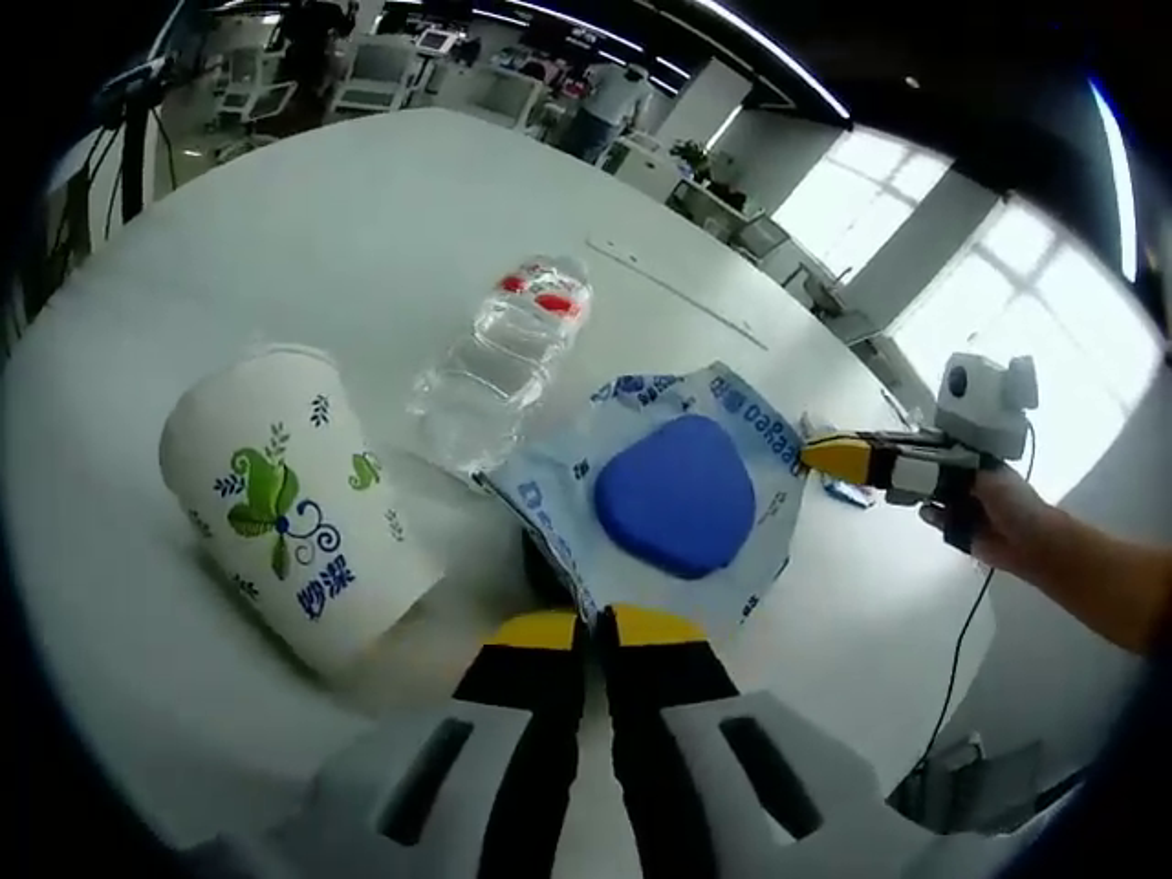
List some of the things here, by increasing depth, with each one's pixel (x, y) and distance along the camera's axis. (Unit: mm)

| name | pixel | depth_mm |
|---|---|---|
| clear plastic bottle | [469, 407] | 141 |
| blue rounded object | [682, 500] | 164 |
| white office chair | [760, 235] | 2691 |
| green potted plant | [696, 160] | 2811 |

